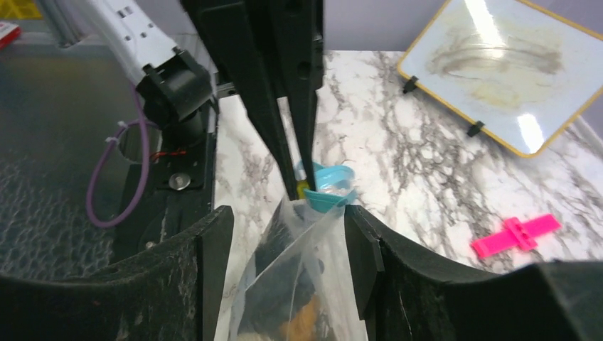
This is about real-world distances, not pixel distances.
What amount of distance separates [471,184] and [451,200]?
5.4 cm

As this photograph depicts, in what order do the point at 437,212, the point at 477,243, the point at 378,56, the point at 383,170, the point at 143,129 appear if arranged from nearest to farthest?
the point at 143,129 < the point at 477,243 < the point at 437,212 < the point at 383,170 < the point at 378,56

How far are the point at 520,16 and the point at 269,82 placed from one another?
1.876 ft

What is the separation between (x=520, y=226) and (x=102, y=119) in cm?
68.1

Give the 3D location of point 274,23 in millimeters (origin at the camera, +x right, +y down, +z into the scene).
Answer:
(-14, -70, 144)

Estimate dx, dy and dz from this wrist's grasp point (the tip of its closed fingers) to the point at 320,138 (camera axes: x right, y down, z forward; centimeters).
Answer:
(3.5, -7.8, 38.4)

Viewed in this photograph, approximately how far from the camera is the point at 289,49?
154mm

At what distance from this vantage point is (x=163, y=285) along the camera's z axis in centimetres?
7.3

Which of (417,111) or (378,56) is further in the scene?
(378,56)

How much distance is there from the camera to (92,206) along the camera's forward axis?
41.1 centimetres

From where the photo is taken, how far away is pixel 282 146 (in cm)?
18.1

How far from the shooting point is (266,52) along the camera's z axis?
0.158 metres

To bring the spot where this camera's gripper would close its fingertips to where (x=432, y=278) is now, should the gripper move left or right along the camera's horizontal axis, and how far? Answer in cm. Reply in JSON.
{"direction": "right", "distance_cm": 3.2}

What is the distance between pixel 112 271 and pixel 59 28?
2.352ft

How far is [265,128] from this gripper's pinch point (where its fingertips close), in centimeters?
5.3

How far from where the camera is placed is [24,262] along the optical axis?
14.78 inches

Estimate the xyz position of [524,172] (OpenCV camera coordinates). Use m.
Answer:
(0.385, 0.001, 0.532)

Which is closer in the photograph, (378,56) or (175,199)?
(175,199)

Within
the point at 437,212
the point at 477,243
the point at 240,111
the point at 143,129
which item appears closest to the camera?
the point at 143,129

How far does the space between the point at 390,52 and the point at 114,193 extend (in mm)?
608

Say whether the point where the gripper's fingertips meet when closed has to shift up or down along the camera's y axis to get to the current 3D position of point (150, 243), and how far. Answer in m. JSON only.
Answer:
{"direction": "down", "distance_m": 0.073}

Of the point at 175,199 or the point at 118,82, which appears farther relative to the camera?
the point at 118,82

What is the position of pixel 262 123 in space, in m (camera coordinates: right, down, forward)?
(-0.024, -0.028, 0.175)

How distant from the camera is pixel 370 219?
11.9cm

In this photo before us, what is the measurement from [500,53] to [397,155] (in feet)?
0.853

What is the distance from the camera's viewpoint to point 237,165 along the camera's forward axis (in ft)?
1.594

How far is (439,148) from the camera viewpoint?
0.545m
